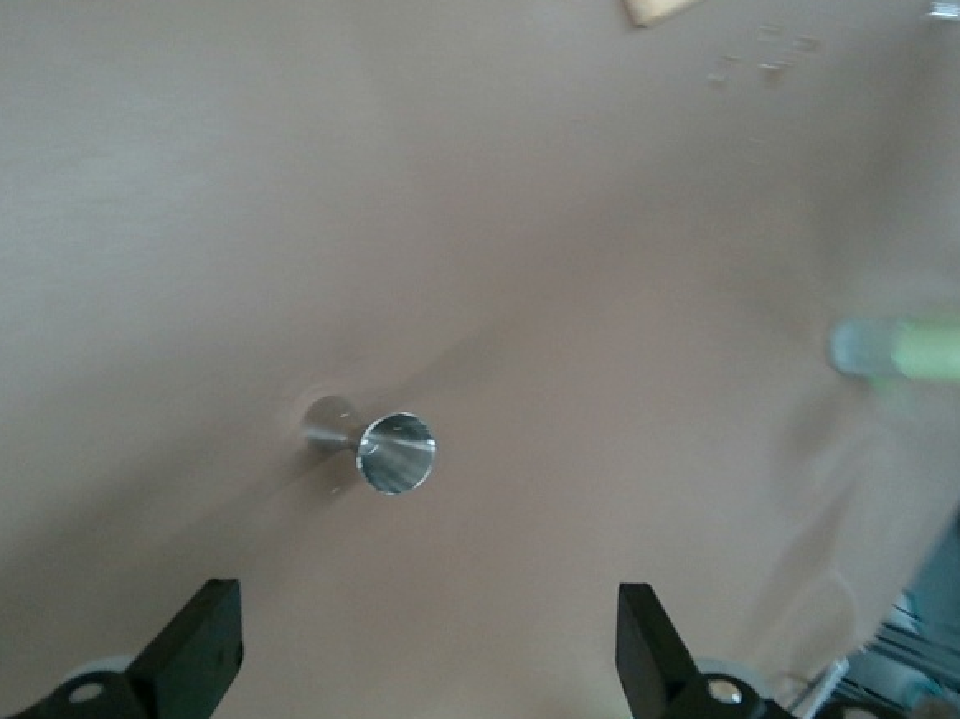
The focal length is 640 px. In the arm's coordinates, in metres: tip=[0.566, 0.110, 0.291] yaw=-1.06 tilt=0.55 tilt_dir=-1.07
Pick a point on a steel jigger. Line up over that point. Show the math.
Steel jigger: pixel (388, 449)
Where the gripper would land: (220, 414)
Offset right in the image ≈ 0.075 m
Offset up in the image ≈ -0.013 m
Image right, in the arm's axes = (cos(yaw), sin(yaw)) = (cos(-1.06), sin(-1.06)) = (0.489, -0.872)
Image up, in the arm's axes = (-sin(yaw), cos(yaw)) = (0.872, 0.489)
Move = offset right × image right + offset up × image up = 0.075 × (0.489, -0.872) + (-0.013) × (0.872, 0.489) = (0.025, -0.072) m
New position = tip + move = (0.566, 0.110) + (0.025, -0.072) = (0.591, 0.038) m
Distance to move = √(0.025² + (-0.072)²) = 0.076 m
Lined up to begin with (within 0.02 m)? 0.076 ≥ 0.02, so no
